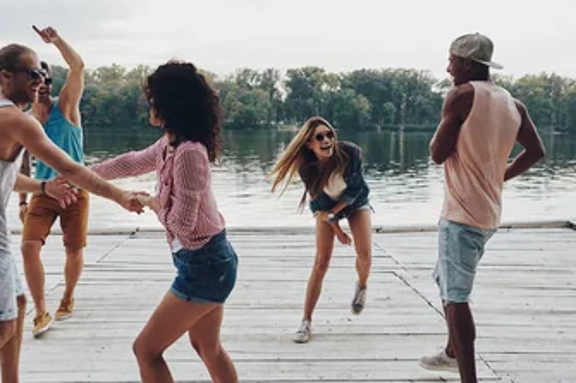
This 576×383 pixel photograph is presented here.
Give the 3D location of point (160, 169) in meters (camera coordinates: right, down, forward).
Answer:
(-0.52, -0.09, 2.78)

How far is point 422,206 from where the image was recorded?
25.2 m

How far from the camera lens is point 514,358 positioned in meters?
4.38

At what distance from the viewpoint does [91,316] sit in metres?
5.20

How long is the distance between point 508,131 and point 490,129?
120 mm

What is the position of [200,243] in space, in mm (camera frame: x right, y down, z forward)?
(-353, 208, 2760)

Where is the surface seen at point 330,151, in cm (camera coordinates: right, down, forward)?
(29, -27, 470)

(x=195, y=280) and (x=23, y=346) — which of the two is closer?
(x=195, y=280)

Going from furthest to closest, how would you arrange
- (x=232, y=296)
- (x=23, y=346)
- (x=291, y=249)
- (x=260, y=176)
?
(x=260, y=176) → (x=291, y=249) → (x=232, y=296) → (x=23, y=346)

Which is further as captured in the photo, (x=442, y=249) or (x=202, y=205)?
(x=442, y=249)

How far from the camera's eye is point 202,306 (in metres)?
2.79

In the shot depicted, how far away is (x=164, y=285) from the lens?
20.2 feet

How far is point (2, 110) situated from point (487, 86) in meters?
2.28

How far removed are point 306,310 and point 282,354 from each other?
1.42 ft

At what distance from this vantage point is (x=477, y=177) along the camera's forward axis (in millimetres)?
3465

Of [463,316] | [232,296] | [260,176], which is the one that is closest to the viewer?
[463,316]

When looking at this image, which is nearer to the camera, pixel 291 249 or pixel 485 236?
pixel 485 236

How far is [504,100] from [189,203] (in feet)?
5.70

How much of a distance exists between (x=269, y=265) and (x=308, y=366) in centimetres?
287

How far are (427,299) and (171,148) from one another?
3532mm

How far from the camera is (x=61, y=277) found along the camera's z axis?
6.44 meters

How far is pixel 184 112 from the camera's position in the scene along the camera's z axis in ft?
8.87

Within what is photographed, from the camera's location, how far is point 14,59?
10.3 feet
